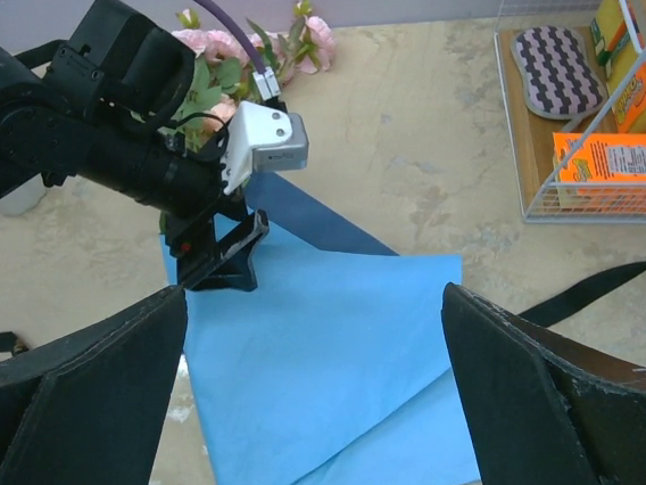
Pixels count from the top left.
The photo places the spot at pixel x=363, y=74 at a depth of 63.4 centimetres.
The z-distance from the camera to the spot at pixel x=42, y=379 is 7.2 centimetres.
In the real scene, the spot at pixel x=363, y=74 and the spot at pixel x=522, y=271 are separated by 34.5 centimetres, point to point.
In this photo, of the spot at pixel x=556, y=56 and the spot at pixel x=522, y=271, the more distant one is the spot at pixel x=556, y=56.
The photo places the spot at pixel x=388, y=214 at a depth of 53.9 centimetres.
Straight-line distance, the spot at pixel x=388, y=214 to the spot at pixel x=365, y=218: 2.7 centimetres.
